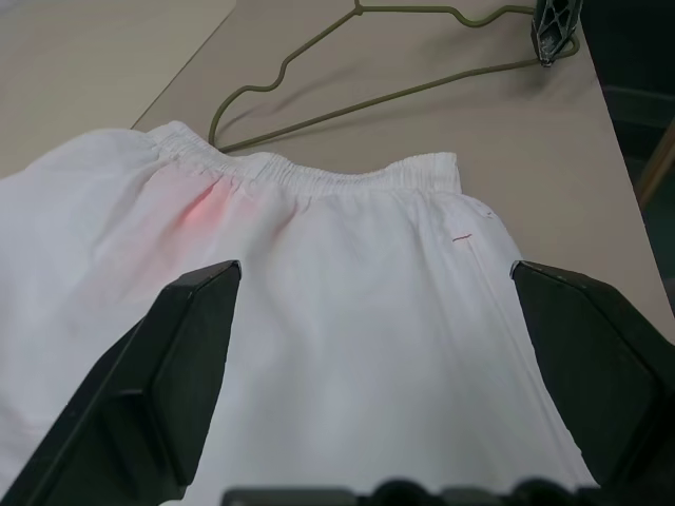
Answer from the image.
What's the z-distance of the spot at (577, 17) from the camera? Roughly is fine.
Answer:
That's 28 cm.
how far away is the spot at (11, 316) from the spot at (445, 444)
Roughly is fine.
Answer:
They're about 24 cm apart.
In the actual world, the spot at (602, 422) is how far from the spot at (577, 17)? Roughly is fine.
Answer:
31 cm
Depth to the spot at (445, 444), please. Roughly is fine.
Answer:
16 cm or so.
